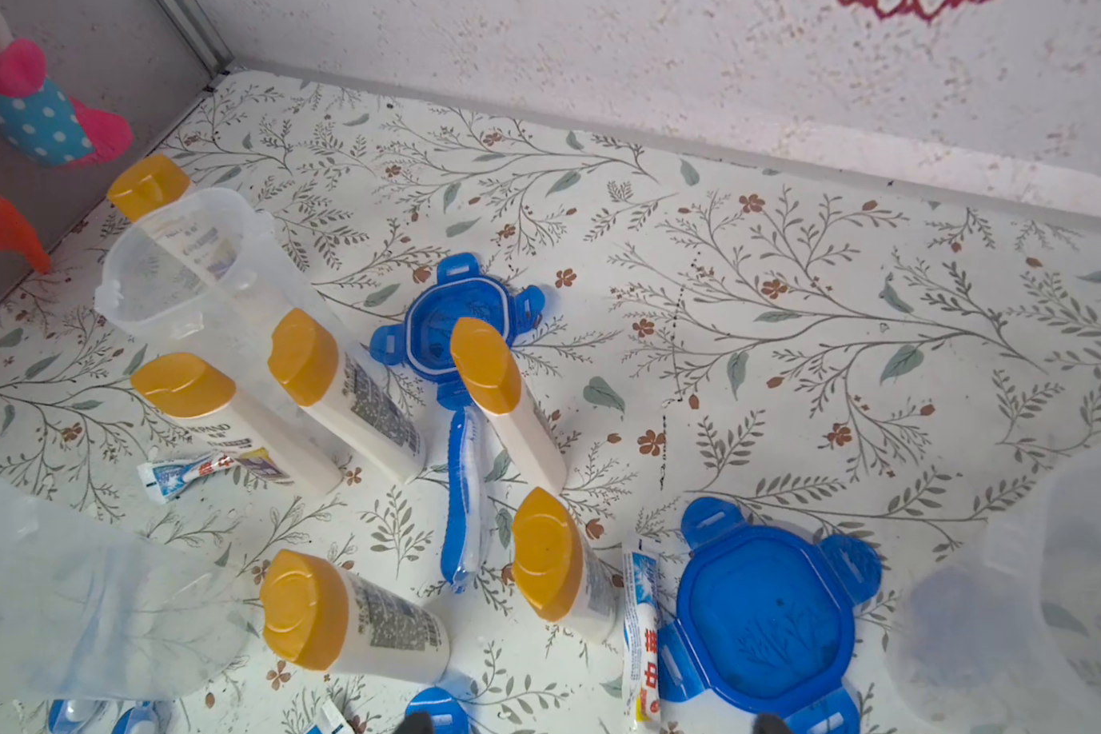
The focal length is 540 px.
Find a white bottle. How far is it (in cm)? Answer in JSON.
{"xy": [179, 383], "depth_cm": 25.0}
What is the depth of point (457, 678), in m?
0.292
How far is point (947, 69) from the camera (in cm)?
35.1
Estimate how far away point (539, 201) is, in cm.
43.7
